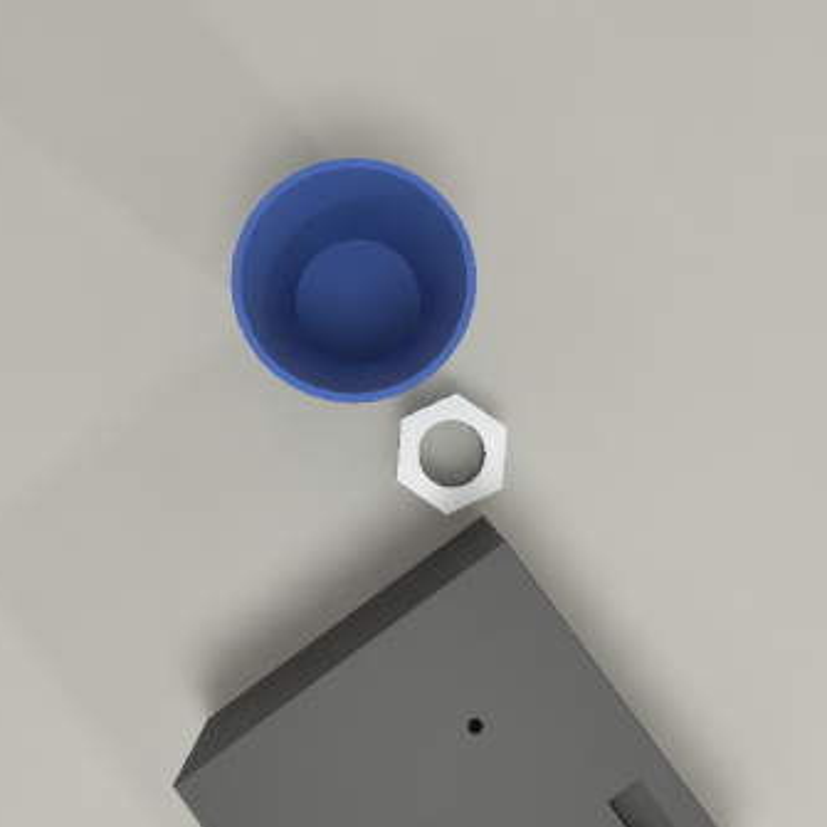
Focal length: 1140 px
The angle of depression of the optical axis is 88°.
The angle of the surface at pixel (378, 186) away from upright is 8°.
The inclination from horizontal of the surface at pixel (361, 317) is 0°.
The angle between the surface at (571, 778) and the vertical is 90°.
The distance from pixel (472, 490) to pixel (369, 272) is 4 in.
